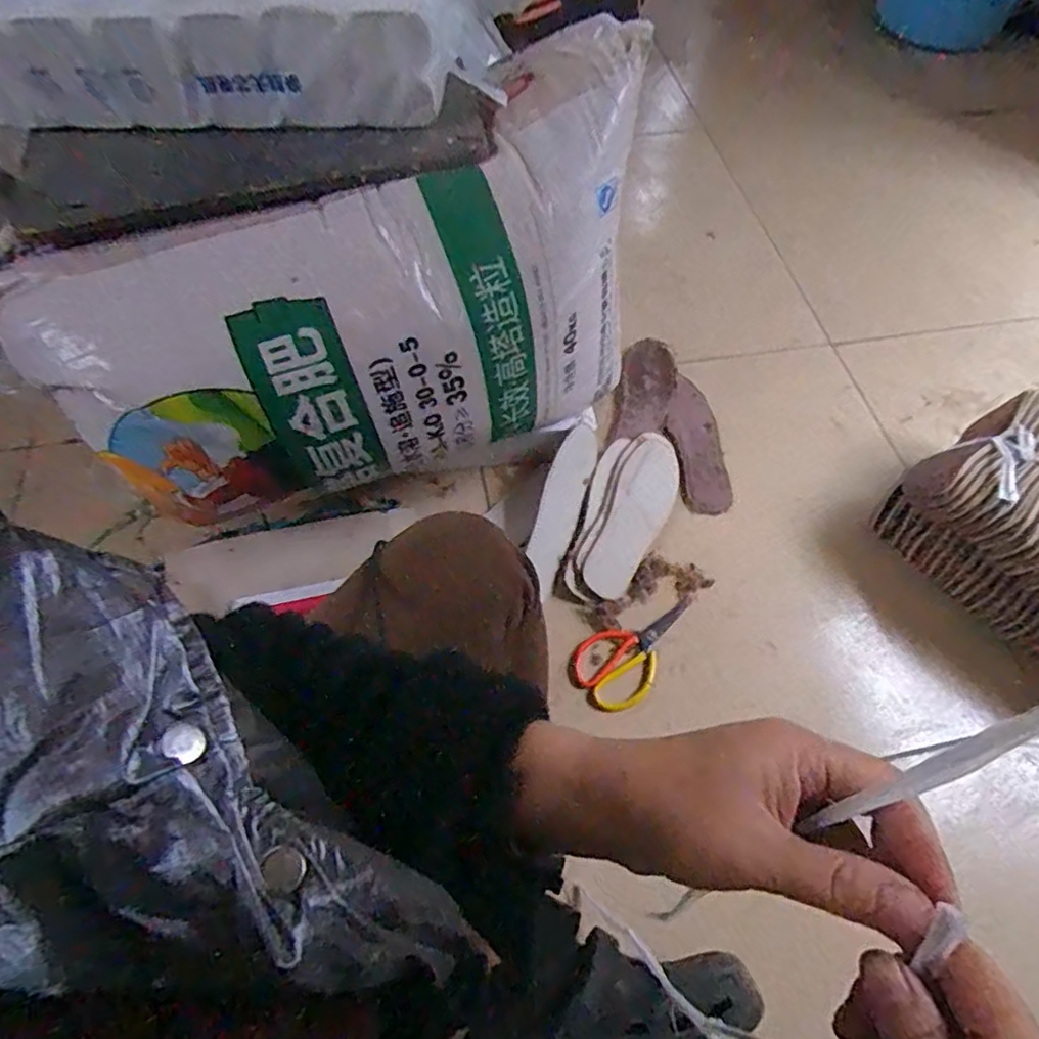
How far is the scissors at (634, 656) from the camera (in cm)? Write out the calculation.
Opposite edges: (572, 652), (689, 606)
Real size across the line of sight ≈ 15.2 cm
Apparent size = √((689 − 572)² + (652 − 606)²) = 126 px
Focal length ≈ 620 px
Distance = focal length × real size / apparent size = 620 × 15.2 / 126 = 74.8 cm
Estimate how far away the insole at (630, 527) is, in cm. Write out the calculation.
Opposite edges: (663, 436), (599, 598)
Real size across the line of sight ≈ 23.3 cm
Apparent size = √((663 − 599)² + (598 − 436)²) = 174 px
Distance = focal length × real size / apparent size = 620 × 23.3 / 174 = 83.0 cm
